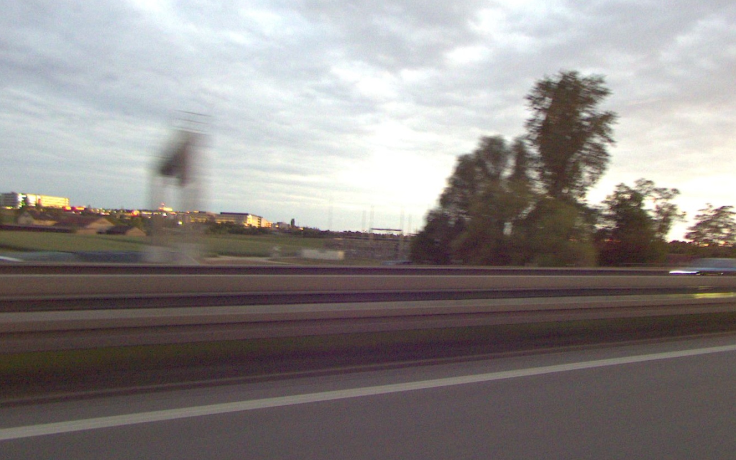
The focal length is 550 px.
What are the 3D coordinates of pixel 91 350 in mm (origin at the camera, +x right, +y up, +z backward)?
(-2838, -1194, -5599)

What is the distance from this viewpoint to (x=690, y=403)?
568cm

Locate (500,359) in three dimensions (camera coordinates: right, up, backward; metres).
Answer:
(1.97, -1.84, -7.96)

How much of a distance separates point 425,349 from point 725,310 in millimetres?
7649

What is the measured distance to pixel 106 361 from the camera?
21.1ft

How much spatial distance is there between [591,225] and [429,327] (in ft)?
250

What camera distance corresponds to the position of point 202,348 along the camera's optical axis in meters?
7.18

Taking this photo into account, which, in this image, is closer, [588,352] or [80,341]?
[80,341]

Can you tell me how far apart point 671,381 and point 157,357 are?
251 inches

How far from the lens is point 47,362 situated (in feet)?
20.5

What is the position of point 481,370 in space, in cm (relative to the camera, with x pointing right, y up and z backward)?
(154, -182, -727)

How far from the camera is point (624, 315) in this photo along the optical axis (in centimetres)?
985

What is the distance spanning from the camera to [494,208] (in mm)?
76677

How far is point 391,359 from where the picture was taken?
285 inches

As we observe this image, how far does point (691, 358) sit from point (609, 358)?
50.2 inches

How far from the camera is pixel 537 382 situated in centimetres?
656

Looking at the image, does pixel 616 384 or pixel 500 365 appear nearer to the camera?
pixel 616 384

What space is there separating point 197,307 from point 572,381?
211 inches

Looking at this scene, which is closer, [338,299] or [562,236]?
[338,299]

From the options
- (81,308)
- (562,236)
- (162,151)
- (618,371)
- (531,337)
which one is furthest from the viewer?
(562,236)

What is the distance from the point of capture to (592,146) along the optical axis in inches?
2888

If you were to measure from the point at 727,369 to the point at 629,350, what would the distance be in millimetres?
1719

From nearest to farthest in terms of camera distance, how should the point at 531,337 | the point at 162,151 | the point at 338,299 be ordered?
the point at 531,337 → the point at 338,299 → the point at 162,151
